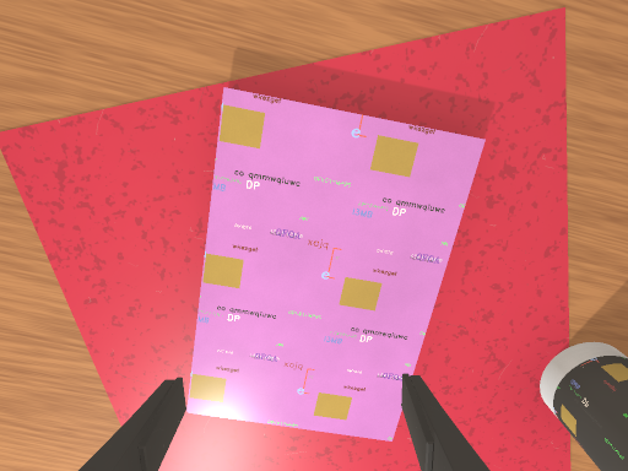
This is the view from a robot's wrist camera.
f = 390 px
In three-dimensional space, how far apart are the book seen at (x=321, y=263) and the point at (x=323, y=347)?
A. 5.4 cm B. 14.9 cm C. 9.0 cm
A. 5.4 cm
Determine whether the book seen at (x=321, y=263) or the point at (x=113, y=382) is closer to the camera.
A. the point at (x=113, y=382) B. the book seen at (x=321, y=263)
B. the book seen at (x=321, y=263)
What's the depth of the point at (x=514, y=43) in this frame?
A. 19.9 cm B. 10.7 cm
A. 19.9 cm
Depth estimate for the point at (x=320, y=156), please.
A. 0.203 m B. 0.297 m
A. 0.203 m
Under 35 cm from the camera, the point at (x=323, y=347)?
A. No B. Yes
B. Yes
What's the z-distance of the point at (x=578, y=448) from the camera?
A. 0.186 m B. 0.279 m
B. 0.279 m
